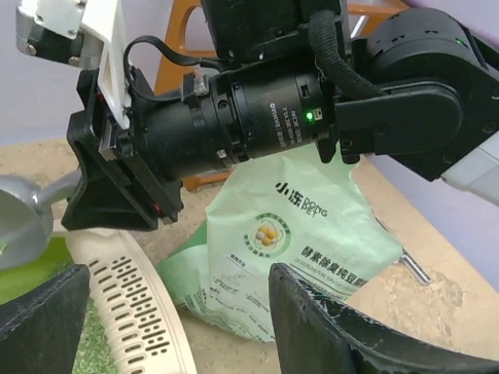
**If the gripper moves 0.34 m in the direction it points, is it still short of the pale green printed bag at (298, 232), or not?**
no

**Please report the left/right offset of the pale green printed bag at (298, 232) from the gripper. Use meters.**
right 0.110 m

